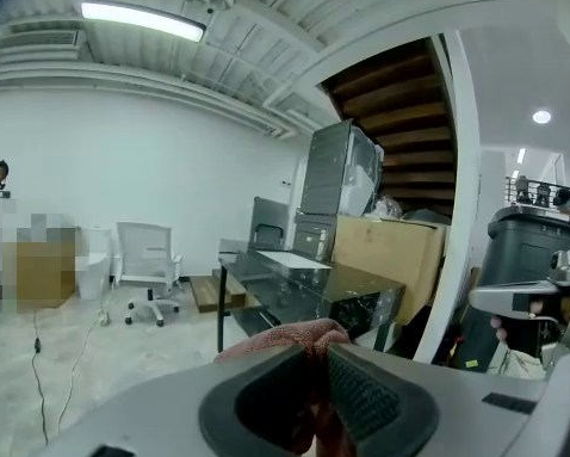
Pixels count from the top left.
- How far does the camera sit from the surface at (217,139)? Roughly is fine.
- Roughly 9 feet.
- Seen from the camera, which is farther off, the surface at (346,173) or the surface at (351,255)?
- The surface at (346,173).
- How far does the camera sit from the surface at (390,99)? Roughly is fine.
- Roughly 5 feet.
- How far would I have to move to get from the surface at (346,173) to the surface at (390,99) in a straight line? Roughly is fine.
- Roughly 4 feet.
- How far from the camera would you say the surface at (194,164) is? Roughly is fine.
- Roughly 8 feet.
